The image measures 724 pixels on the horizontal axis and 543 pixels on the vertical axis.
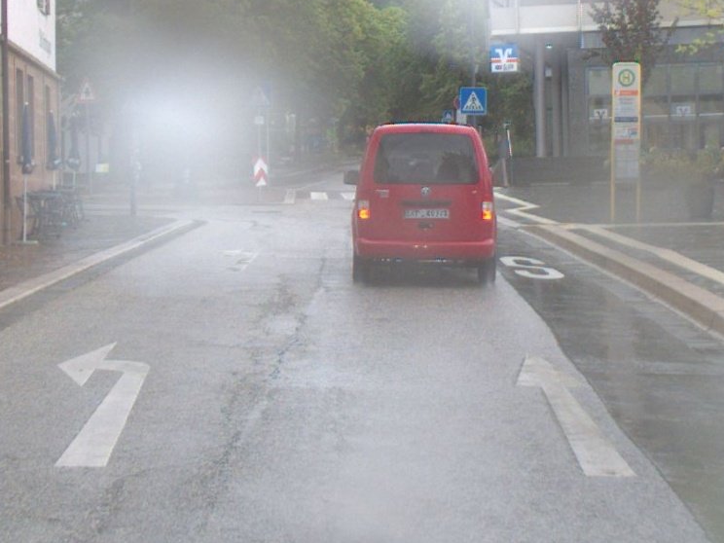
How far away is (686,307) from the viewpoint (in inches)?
634

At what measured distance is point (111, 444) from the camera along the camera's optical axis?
832 centimetres

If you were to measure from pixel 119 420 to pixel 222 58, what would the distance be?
37811mm

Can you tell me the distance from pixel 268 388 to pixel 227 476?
2807mm

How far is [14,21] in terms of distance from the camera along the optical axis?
89.7ft

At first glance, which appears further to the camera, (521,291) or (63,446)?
(521,291)

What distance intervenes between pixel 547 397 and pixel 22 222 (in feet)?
62.4

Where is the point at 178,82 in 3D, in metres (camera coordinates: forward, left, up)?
(48.84, 5.72, 5.64)

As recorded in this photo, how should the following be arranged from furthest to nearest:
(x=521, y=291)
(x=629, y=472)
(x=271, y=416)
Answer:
(x=521, y=291) > (x=271, y=416) > (x=629, y=472)

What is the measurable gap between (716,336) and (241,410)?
661 centimetres

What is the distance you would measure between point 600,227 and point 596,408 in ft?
59.9

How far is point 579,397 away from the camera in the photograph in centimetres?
1016

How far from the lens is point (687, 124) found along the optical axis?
57243mm

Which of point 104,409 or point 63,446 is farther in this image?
point 104,409

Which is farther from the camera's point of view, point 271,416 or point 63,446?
point 271,416

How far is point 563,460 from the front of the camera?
7964 millimetres

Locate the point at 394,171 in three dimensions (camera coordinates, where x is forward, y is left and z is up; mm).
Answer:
(18040, -370, 1094)

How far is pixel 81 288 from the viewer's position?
18011 mm

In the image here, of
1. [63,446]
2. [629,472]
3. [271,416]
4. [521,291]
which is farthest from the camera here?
[521,291]

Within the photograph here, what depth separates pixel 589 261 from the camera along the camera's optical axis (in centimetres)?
2269

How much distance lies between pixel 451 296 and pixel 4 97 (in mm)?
11361

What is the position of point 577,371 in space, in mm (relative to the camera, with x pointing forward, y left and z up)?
(11267, -1538, -672)

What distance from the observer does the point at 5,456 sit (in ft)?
26.2
